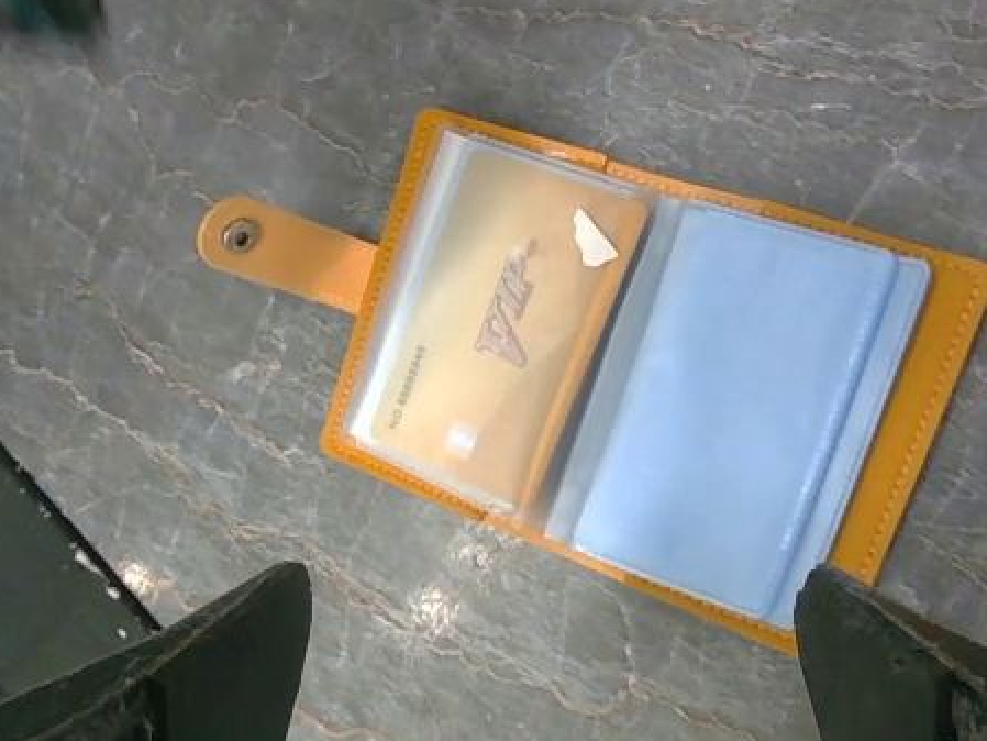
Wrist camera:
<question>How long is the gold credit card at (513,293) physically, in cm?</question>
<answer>Best guess, 9.0 centimetres.</answer>
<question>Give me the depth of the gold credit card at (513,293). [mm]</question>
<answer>Roughly 232 millimetres from the viewpoint.</answer>
